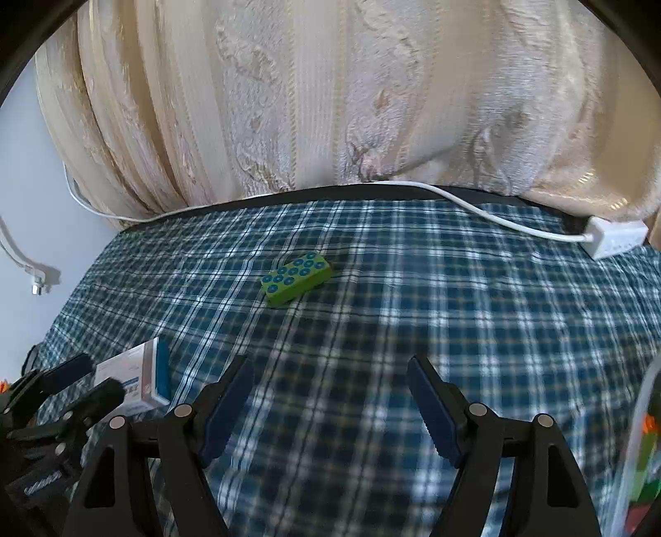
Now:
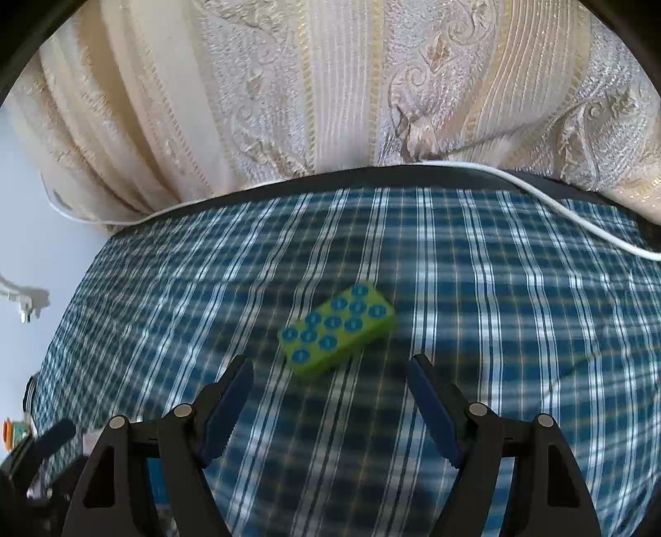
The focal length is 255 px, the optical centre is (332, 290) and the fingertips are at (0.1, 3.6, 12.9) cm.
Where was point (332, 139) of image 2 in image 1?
[308, 165]
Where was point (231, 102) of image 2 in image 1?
[238, 133]
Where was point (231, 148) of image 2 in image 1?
[235, 167]
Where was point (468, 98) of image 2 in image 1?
[402, 134]
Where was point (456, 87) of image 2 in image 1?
[395, 126]
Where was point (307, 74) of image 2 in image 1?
[293, 117]
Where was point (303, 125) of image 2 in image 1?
[288, 154]
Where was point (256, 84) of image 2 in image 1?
[257, 121]
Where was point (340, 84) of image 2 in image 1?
[314, 125]
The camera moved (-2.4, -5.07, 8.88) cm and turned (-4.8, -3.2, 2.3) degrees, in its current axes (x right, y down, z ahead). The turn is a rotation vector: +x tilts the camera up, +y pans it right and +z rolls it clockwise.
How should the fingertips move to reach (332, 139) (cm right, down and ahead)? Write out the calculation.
Same point in image 1: (308, 165)
Lens distortion: too large to triangulate
Estimated depth ≈ 22.6 cm
Right of the camera ≈ 0.0 cm
Down from the camera ≈ -15.3 cm
Offset = (right, down, depth) - fingertips = (0.0, -15.3, 22.6) - (0.1, 3.6, 12.9) = (-0.1, -18.9, 9.7) cm
Would closing now pinch that exact spot? no
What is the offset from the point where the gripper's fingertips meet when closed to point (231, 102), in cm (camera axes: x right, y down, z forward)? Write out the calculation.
Same point in image 1: (238, 133)
Lens distortion: too large to triangulate
Estimated depth ≈ 18.9 cm
Right of the camera ≈ -10.2 cm
Down from the camera ≈ -18.9 cm
Offset = (right, down, depth) - fingertips = (-10.2, -18.9, 18.9) - (0.1, 3.6, 12.9) = (-10.3, -22.5, 6.0) cm
Would closing now pinch that exact spot? no
